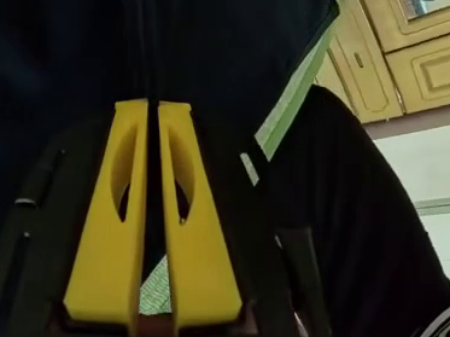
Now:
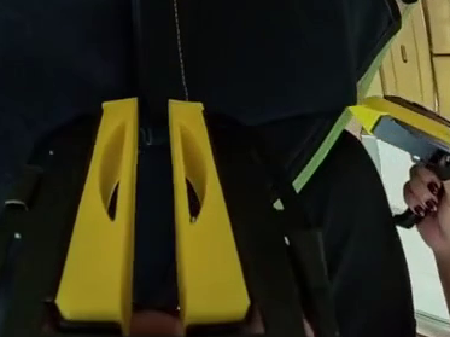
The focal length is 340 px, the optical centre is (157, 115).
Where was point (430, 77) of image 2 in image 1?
[387, 75]
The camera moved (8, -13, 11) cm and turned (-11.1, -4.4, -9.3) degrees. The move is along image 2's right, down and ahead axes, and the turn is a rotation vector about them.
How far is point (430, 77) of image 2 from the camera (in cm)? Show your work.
In image 1: (387, 75)
Lens distortion: too large to triangulate
Depth ~ 151.1 cm
